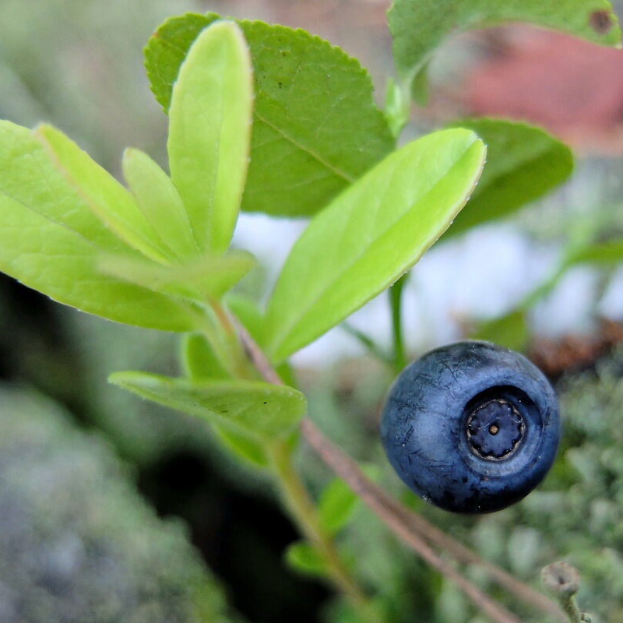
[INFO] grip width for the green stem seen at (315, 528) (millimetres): 1
